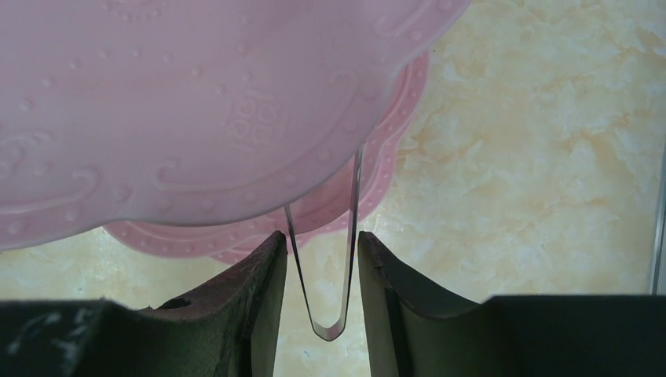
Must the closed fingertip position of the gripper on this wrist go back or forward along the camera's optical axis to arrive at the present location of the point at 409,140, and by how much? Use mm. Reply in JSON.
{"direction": "forward", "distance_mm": 131}

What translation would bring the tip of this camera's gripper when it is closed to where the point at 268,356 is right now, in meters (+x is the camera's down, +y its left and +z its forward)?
(0.031, 0.016, -0.045)

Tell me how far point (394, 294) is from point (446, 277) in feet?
0.77

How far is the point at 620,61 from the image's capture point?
0.949 ft

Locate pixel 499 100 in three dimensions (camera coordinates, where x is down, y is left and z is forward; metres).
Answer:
(-0.075, -0.140, 0.284)

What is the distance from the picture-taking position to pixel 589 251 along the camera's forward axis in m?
0.30

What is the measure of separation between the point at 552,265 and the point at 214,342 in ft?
1.08

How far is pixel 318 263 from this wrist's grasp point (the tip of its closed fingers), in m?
0.14

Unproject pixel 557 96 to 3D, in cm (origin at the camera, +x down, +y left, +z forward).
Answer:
(-8.1, -19.1, 28.7)

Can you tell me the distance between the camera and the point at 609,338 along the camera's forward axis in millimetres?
32

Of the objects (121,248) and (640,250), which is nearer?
(121,248)

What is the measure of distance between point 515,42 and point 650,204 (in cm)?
19.2

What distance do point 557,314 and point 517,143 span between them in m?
0.29

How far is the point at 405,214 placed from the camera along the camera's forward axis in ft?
0.94

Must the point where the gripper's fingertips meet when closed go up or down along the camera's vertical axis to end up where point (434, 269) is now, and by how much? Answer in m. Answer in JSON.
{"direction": "down", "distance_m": 0.048}

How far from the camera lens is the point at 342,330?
290mm

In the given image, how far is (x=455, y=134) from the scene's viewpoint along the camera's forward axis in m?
0.28

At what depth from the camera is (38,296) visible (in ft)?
0.88

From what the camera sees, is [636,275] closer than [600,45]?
No

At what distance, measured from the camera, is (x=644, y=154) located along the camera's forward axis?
0.30 metres

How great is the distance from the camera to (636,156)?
0.977 feet

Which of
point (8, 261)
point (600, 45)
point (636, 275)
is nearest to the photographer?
point (8, 261)

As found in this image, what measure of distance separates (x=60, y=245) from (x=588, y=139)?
44.8 centimetres

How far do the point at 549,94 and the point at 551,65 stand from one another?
2.4cm

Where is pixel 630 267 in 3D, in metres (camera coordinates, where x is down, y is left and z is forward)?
(0.070, -0.271, 0.306)

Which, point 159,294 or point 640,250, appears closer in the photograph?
point 159,294

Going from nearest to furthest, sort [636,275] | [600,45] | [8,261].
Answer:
[8,261]
[600,45]
[636,275]
